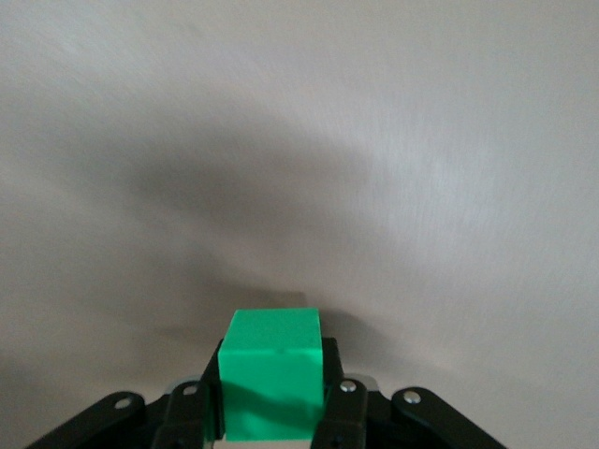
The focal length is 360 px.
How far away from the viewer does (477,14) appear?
0.144m

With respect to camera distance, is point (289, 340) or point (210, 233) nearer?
point (289, 340)

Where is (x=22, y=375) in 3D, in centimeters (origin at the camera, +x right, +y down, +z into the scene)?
(-13.7, 7.4, 17.7)

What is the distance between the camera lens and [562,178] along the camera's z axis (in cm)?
15.1

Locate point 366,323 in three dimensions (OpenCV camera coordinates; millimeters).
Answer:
(29, 44, 165)

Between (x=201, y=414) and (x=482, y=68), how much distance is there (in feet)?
0.532

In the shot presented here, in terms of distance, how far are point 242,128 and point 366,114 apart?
5.3 cm

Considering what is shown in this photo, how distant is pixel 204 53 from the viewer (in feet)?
0.495

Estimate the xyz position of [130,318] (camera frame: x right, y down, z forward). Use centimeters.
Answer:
(-8.1, 4.4, 17.0)

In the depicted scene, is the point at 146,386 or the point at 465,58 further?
the point at 146,386

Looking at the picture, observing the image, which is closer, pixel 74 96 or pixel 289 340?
pixel 289 340

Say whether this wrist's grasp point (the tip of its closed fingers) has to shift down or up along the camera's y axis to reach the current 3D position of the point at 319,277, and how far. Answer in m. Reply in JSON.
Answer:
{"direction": "up", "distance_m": 0.037}

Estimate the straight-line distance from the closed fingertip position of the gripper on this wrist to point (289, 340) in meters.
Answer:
0.046

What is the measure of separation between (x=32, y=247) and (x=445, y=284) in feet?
0.623

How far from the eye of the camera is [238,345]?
12.1 centimetres

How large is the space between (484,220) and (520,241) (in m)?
0.019

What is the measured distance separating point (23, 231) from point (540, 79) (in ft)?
0.772

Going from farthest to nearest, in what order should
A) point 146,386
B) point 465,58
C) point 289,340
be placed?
point 146,386, point 465,58, point 289,340

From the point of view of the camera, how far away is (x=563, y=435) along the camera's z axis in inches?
6.61

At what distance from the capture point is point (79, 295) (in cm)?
16.9

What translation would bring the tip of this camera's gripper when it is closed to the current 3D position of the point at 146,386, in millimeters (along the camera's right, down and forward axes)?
(-65, 18, 11)

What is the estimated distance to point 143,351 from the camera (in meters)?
0.172

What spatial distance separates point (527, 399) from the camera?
16.6cm

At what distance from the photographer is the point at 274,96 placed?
0.152 m

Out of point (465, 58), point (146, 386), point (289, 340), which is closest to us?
point (289, 340)

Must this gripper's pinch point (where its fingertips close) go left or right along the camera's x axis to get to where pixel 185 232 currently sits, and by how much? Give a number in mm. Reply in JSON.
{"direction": "left", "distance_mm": 41}

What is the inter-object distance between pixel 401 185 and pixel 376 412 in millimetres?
89
